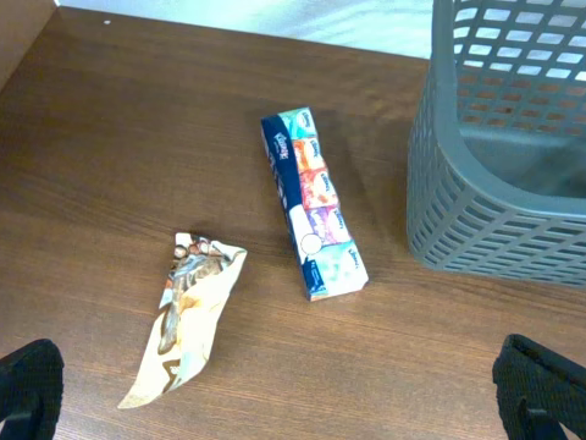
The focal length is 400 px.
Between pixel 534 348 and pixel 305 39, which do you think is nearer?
pixel 534 348

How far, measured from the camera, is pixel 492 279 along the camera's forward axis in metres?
0.527

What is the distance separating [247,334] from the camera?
1.637ft

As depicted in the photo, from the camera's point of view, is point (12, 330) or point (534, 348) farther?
point (12, 330)

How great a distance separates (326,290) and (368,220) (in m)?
0.143

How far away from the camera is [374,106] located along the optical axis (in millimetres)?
649

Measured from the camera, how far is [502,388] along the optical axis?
94 mm

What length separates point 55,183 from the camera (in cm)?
59.0

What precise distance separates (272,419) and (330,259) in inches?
7.77

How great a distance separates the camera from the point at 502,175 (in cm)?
56.4

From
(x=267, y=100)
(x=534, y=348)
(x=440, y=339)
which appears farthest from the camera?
(x=267, y=100)

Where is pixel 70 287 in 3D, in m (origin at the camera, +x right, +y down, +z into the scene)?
(-0.294, 0.089, 0.523)

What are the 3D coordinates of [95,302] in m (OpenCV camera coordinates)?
(-0.256, 0.107, 0.515)

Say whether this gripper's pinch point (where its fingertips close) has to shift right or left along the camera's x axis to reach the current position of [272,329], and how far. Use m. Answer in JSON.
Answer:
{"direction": "left", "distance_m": 0.026}

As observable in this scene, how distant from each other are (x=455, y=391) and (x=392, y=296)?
13.3cm

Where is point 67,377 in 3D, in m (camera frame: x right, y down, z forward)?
(-0.047, 0.032, 0.082)

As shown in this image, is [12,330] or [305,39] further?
[305,39]

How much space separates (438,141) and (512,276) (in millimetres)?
291

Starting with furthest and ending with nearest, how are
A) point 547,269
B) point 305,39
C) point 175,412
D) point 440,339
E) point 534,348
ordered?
point 305,39
point 440,339
point 175,412
point 547,269
point 534,348

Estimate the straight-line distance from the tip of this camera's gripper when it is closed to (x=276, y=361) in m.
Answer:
0.415

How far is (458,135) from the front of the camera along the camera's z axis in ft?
0.937

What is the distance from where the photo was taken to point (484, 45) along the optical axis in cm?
48.4

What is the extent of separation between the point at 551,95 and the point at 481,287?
27.4 cm

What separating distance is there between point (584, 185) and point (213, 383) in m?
0.575

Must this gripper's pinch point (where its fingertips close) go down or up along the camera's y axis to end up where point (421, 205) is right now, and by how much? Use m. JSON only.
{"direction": "up", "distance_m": 0.049}

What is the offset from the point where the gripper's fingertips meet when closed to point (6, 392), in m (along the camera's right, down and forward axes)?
(-0.048, -0.005, -0.029)

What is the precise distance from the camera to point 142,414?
1.511 ft
